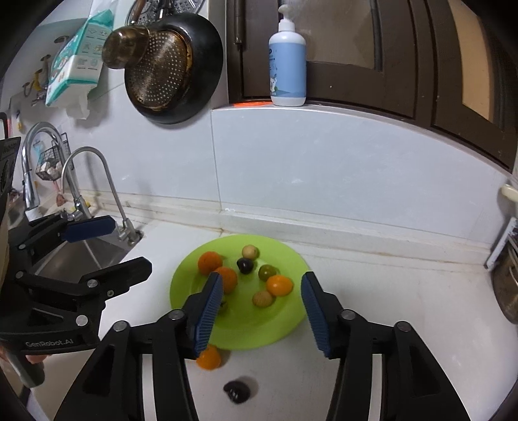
What's the range from the camera to the green plate?
Roughly 23.6 cm from the viewpoint.
Distance of the green plate at pixel (247, 326) relative to the faucet at pixel (128, 231)?
roughly 34.7 cm
In the actual world, the dark fruit at pixel (245, 265) is how far from the small orange at pixel (279, 285)?
Roughly 6.7 cm in a straight line.
The dark fruit at pixel (245, 265) or the faucet at pixel (128, 231), farther from camera?
The faucet, by depth.
Give your best guess for how wide the small orange at pixel (279, 285) is.
I'd say 3.8 cm.
